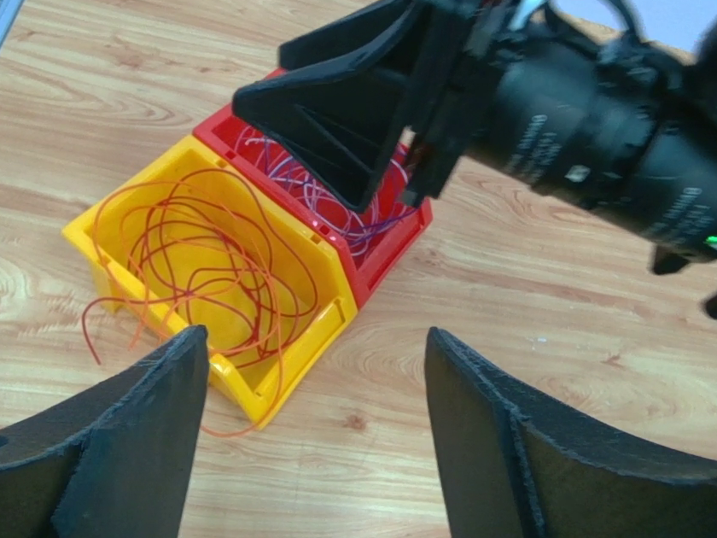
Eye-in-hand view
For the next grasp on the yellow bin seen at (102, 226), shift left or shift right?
left

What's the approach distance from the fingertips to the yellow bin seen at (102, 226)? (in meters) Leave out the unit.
0.176

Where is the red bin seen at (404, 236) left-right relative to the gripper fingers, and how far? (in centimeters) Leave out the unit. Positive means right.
+7.1

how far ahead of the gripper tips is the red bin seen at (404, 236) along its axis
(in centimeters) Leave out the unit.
24.8

